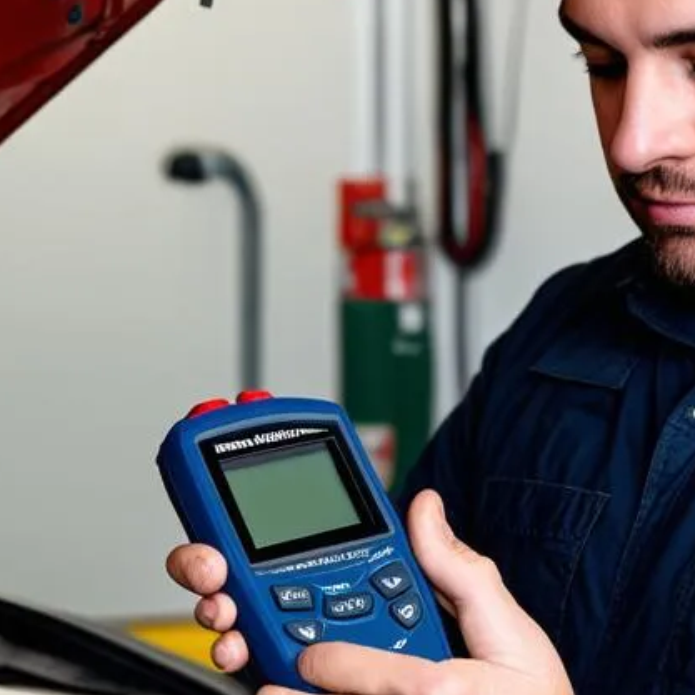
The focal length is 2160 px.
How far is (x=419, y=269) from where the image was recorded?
18.4 feet

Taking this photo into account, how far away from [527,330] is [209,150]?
12.7 ft

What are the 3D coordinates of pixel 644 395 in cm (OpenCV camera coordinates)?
(21, 3, 154)

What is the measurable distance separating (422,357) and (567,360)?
157 inches

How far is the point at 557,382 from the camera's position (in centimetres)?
162

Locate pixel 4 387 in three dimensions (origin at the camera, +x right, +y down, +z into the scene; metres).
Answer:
(-0.84, 0.10, 5.32)

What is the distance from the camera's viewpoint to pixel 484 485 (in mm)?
1627

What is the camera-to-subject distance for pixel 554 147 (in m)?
5.57

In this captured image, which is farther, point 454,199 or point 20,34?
point 454,199

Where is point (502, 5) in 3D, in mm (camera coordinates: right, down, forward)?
(398, -873, 5652)

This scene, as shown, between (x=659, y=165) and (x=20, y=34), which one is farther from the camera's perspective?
(x=20, y=34)

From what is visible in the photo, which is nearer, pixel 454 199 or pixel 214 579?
pixel 214 579

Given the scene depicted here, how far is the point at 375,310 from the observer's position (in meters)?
5.54

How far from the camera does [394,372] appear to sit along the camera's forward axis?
5.58 m

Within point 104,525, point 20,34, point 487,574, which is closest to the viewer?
point 487,574

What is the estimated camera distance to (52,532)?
546 cm

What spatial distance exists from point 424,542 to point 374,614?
158 millimetres

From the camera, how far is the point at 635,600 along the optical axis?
4.80ft

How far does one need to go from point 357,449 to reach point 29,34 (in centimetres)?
65

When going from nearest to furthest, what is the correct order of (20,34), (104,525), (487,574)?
(487,574)
(20,34)
(104,525)

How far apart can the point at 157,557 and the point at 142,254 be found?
31.0 inches

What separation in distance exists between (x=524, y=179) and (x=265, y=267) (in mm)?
704

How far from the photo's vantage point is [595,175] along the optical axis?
546 cm
